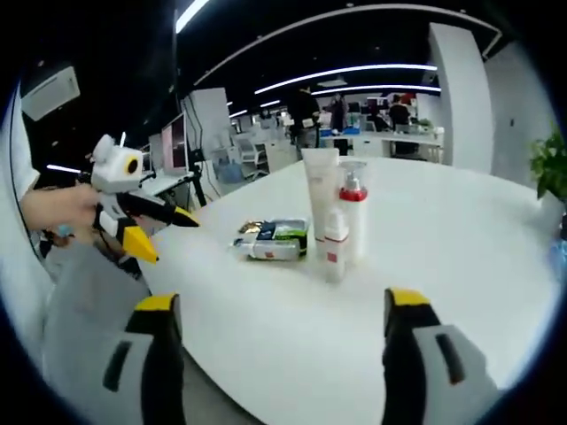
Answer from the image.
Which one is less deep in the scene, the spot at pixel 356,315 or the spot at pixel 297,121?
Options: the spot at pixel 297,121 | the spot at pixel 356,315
the spot at pixel 356,315

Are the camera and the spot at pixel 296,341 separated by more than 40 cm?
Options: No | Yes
No

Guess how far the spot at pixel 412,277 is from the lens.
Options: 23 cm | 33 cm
23 cm

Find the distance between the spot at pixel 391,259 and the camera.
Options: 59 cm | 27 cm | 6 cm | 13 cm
27 cm

